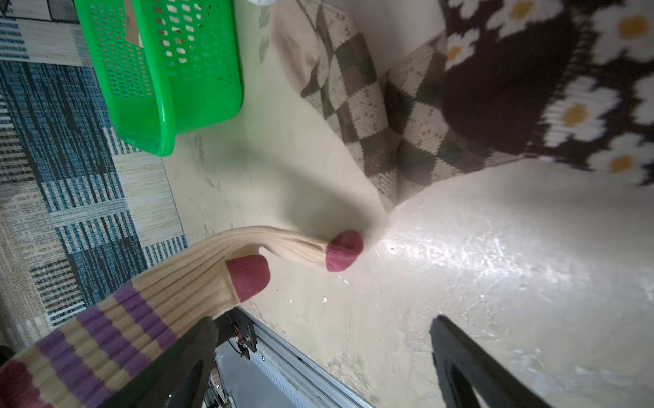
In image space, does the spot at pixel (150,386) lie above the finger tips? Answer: No.
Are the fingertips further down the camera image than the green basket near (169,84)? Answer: Yes.
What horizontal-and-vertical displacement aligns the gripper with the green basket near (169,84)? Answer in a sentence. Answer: To line the gripper up with the green basket, it should move 12.9 cm to the left and 8.5 cm up.
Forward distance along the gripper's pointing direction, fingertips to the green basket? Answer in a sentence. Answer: The approach depth from the fingertips to the green basket is about 14.7 cm.
